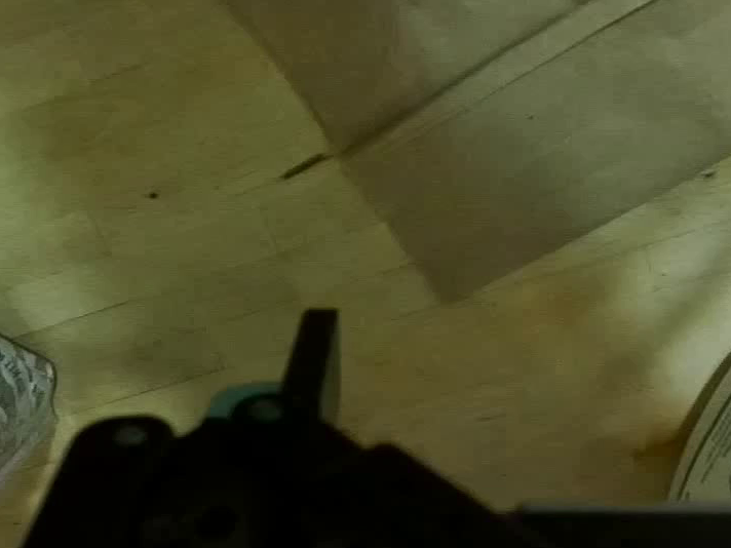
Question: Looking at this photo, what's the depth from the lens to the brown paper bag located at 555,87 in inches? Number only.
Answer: 11.1

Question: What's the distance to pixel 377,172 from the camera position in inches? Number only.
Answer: 11.9

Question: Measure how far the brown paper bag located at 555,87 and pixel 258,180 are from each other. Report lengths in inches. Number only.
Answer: 4.9

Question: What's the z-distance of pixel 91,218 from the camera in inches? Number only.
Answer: 12.7

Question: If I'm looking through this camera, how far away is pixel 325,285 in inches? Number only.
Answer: 12.9

